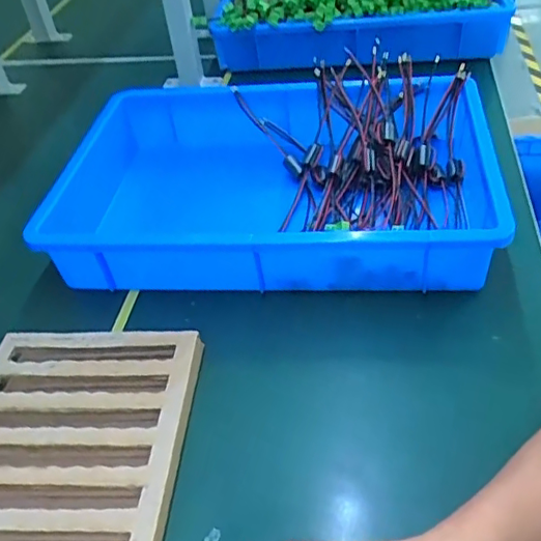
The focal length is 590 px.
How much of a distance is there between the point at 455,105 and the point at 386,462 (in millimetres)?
395

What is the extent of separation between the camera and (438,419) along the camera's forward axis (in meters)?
0.473

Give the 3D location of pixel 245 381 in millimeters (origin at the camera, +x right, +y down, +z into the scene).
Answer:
(-21, 92, 487)

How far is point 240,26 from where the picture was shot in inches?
29.93

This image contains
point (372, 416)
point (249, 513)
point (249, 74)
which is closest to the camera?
point (249, 513)

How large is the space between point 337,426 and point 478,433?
11.5 centimetres

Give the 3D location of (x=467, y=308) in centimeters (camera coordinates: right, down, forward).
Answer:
(17.9, 3.4, 53.2)

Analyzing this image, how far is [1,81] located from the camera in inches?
34.50

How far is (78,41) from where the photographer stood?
96.4 centimetres

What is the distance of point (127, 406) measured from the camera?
1.498ft

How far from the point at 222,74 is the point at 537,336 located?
1.837 ft

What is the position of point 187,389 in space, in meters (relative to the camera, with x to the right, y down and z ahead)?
(-0.064, 0.092, 0.459)

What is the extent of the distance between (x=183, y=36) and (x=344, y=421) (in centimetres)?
55.3

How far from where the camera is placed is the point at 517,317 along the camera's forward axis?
525mm

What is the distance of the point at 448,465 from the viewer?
44.4cm

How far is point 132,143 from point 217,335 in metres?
0.283

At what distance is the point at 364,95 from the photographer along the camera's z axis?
629mm

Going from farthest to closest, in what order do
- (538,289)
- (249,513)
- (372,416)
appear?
(538,289) > (372,416) > (249,513)

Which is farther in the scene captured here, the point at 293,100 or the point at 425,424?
the point at 293,100

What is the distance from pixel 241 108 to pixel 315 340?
0.293m

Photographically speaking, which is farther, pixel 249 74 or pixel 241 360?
pixel 249 74

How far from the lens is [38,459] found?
0.449 m
